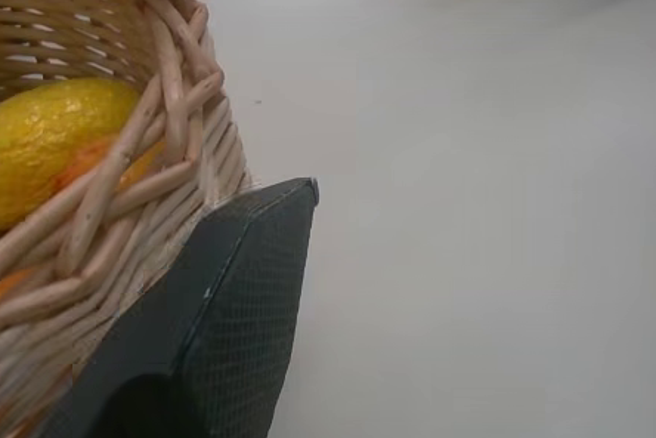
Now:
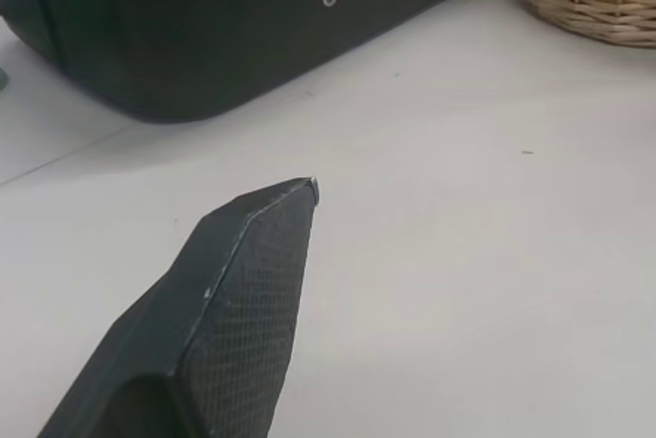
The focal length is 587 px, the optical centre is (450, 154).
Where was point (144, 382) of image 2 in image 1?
on the gripper
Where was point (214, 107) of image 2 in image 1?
out of view
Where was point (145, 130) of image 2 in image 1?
out of view
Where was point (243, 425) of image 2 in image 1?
on the gripper
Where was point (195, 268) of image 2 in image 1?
on the gripper
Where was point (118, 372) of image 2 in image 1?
on the gripper
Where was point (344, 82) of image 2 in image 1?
hidden
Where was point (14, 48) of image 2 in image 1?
out of view
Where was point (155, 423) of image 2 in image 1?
on the gripper
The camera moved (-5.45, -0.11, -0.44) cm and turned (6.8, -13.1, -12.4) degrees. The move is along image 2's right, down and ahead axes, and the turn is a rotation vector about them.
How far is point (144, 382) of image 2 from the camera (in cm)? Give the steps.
In image 1: it moves with the camera, so can't triangulate
Depth ≈ 5.5 cm
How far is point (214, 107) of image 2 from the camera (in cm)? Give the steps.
In image 1: out of view, so can't triangulate
Depth ≈ 31.5 cm
